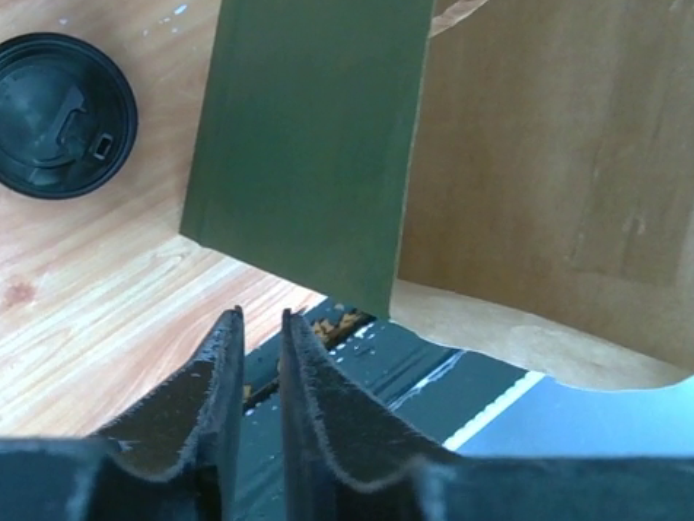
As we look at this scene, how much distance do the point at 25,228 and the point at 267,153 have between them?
0.190 metres

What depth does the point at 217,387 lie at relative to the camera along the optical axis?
9.3cm

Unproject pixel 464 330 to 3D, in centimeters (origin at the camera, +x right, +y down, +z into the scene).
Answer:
(3.1, 1.9, 17.8)

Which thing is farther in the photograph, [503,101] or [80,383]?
[80,383]

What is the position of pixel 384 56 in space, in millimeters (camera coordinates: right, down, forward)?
(9, -53, 163)

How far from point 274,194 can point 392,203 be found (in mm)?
90

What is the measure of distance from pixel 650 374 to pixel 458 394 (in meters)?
0.303

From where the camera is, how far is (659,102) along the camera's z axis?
227 millimetres

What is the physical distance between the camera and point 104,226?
0.369 metres

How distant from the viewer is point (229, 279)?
0.411 meters

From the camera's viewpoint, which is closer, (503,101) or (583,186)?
(583,186)

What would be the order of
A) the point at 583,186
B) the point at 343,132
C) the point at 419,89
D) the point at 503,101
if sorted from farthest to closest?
the point at 503,101 → the point at 583,186 → the point at 343,132 → the point at 419,89

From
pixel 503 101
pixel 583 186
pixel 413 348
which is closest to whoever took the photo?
pixel 583 186

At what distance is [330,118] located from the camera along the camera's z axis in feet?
0.628

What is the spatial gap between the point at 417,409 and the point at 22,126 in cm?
33.4

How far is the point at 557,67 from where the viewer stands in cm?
26.9

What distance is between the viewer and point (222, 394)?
9.1cm

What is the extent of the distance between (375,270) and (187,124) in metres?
0.269

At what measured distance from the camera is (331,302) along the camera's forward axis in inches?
17.98

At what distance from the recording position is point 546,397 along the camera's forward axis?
0.541m

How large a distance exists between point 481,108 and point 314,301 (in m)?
0.185

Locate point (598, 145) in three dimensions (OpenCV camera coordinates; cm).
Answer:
(9.3, -4.3, 24.7)

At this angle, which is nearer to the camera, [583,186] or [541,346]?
[541,346]
